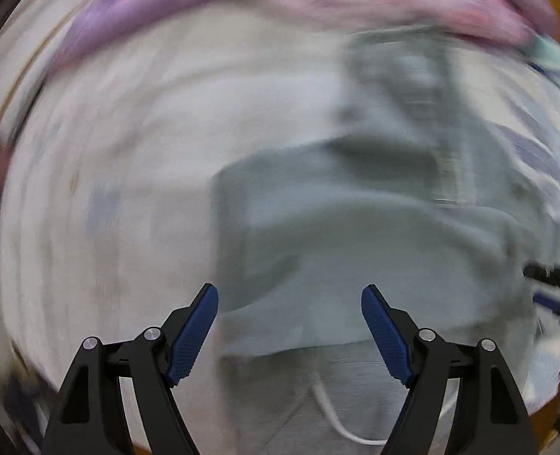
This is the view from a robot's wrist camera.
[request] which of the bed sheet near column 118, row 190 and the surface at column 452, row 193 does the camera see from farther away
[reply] bed sheet near column 118, row 190
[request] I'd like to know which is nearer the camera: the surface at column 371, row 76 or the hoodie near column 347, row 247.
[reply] hoodie near column 347, row 247
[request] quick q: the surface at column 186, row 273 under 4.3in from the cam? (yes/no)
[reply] No.
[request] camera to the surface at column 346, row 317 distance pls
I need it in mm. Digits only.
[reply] 203
